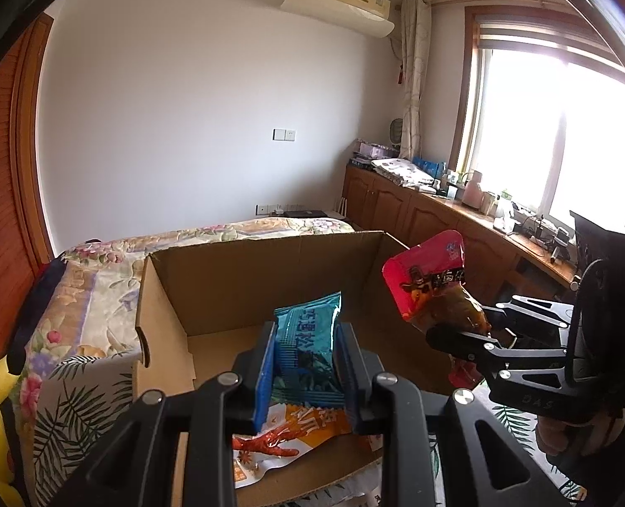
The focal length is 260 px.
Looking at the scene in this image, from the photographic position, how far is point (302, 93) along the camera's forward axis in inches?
65.40

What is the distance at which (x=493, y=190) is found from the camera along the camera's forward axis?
1.295 m

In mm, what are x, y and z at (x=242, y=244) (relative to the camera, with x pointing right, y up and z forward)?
(-75, 10, 267)

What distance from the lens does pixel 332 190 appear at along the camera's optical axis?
7.227 ft

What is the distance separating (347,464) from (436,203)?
1465 millimetres

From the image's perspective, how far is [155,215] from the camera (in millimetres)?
1622

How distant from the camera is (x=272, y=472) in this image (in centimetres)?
16.1

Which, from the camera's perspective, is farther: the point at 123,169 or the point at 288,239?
the point at 123,169

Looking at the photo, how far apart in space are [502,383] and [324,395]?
9.6 centimetres

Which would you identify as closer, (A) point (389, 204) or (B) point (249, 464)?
(B) point (249, 464)

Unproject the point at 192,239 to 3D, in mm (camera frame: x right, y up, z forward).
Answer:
(-515, 64, 1016)

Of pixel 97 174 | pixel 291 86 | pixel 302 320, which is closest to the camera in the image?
pixel 302 320

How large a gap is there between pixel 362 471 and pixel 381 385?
7.61 inches

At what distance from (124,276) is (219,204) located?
1.195 meters

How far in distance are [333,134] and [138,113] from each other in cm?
149.9

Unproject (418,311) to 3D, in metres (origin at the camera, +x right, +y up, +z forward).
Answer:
(0.072, -0.039, 0.159)

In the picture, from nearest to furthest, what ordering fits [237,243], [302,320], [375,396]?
[375,396]
[302,320]
[237,243]

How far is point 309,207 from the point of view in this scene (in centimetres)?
219.2

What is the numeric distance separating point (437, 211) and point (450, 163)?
1.832ft

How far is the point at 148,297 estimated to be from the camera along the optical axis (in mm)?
184

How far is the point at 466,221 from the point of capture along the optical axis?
1.198 metres

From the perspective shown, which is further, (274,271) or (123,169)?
(123,169)

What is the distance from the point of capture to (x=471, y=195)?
4.510ft
